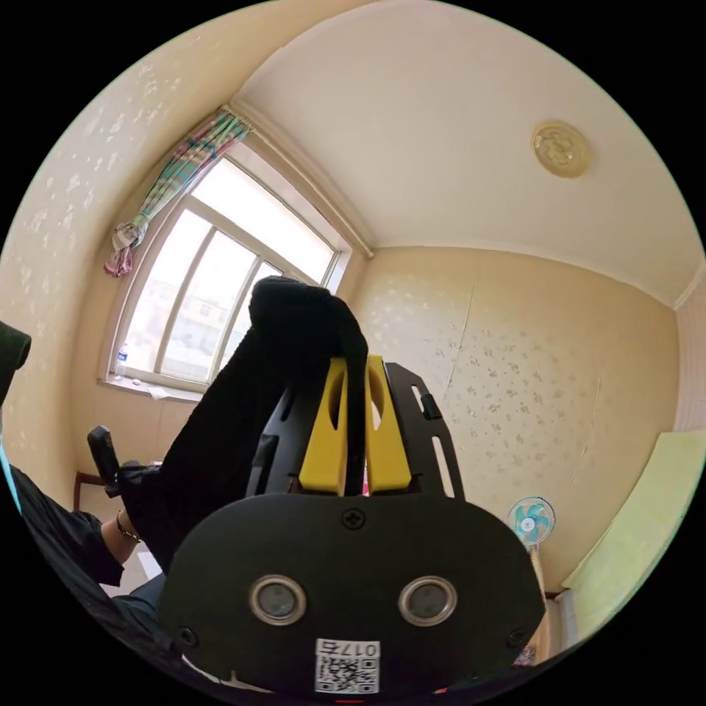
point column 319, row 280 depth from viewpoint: 2.3 metres
